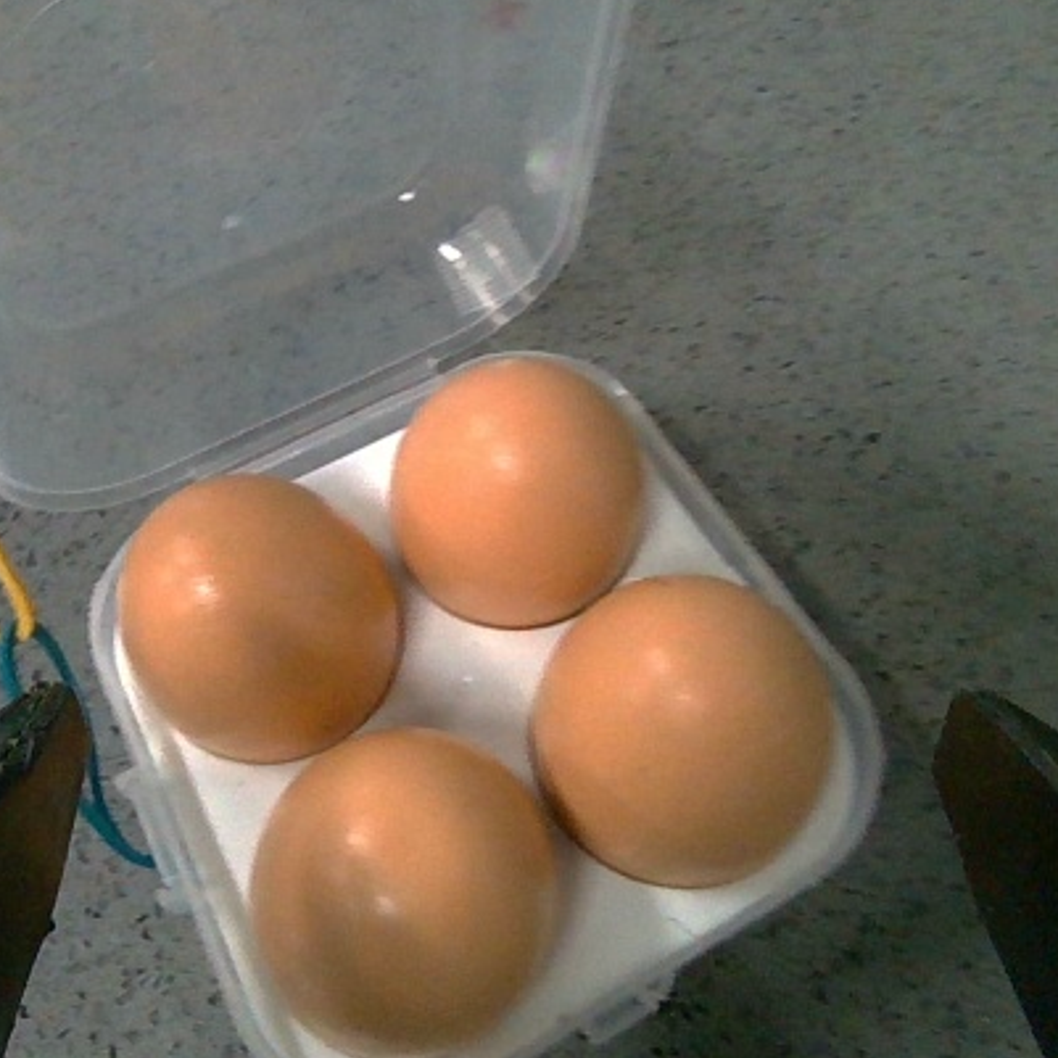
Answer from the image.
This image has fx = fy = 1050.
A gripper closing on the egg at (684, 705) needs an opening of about 3.8 cm.
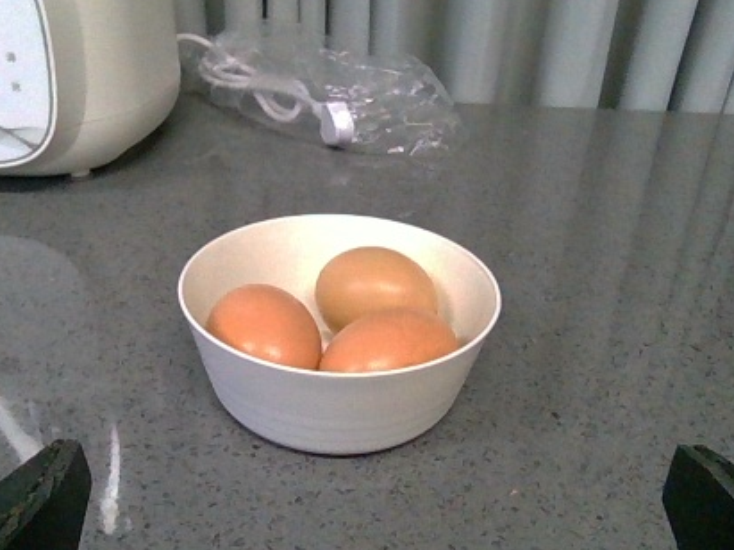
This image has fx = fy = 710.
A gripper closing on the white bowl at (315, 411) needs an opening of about 10.7 cm.
